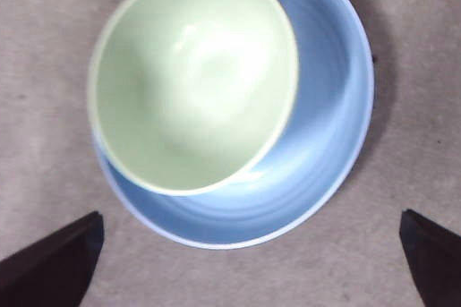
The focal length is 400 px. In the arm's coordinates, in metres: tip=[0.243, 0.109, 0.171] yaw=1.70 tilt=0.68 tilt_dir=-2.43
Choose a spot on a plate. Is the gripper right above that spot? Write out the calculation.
Plate: pixel (271, 199)
Going straight down, the gripper lands at: (345, 213)
Error right in the picture ≈ -0.046 m
Error up in the picture ≈ 0.008 m
Picture right, in the arm's axes = (cos(yaw), sin(yaw)) = (cos(1.70), sin(1.70)) = (-0.129, 0.992)
Picture up, in the arm's axes = (-sin(yaw), cos(yaw)) = (-0.992, -0.129)
Move = error right × picture right + error up × picture up = -0.046 × (-0.129, 0.992) + 0.008 × (-0.992, -0.129) = (-0.002, -0.047) m
New position = tip + move = (0.243, 0.109) + (-0.002, -0.047) = (0.241, 0.062) m
Length of the move = √((-0.002)² + (-0.047)²) = 0.047 m
Lined up (within 0.02 m)? 0.047 ≥ 0.02, so no
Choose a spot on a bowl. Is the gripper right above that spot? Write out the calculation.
Bowl: pixel (192, 89)
Going straight down, the gripper lands at: (345, 213)
Error right in the picture ≈ -0.108 m
Error up in the picture ≈ 0.088 m
Picture right, in the arm's axes = (cos(yaw), sin(yaw)) = (cos(1.70), sin(1.70)) = (-0.129, 0.992)
Picture up, in the arm's axes = (-sin(yaw), cos(yaw)) = (-0.992, -0.129)
Move = error right × picture right + error up × picture up = -0.108 × (-0.129, 0.992) + 0.088 × (-0.992, -0.129) = (-0.073, -0.118) m
New position = tip + move = (0.243, 0.109) + (-0.073, -0.118) = (0.170, -0.009) m
Length of the move = √((-0.073)² + (-0.118)²) = 0.139 m
Lined up (within 0.02 m)? 0.139 ≥ 0.02, so no
